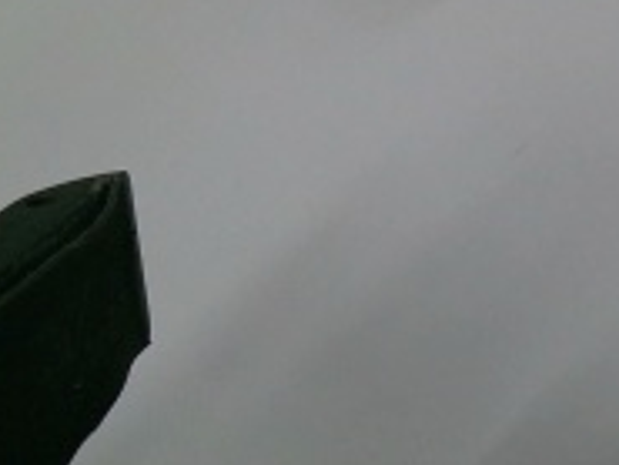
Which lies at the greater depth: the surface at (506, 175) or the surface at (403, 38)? surface at (403, 38)
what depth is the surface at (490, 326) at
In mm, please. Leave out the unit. 156
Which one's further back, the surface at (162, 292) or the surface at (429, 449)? surface at (162, 292)
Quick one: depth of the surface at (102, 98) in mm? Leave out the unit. 222
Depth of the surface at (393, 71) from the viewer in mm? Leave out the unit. 198
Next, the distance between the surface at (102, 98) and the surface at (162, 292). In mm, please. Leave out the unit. 70
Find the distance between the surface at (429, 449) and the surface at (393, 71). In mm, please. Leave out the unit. 102
